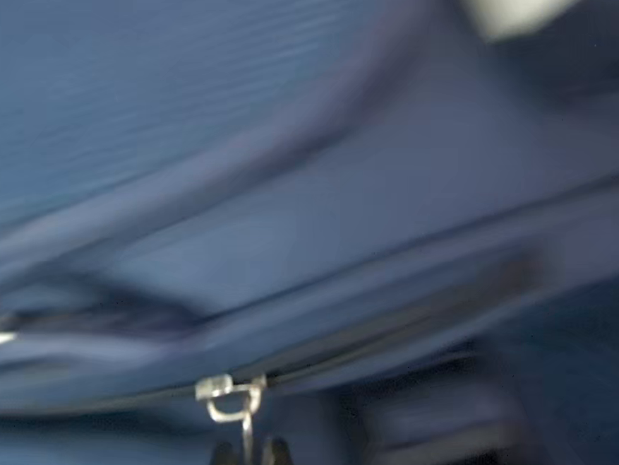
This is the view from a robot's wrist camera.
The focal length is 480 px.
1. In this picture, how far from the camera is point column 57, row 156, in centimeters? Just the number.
6.3
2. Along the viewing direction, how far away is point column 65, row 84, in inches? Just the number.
2.5
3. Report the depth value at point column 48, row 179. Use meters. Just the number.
0.063
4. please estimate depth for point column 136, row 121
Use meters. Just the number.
0.063
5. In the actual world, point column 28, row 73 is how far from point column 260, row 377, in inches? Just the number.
2.5
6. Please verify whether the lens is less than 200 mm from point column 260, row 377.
yes
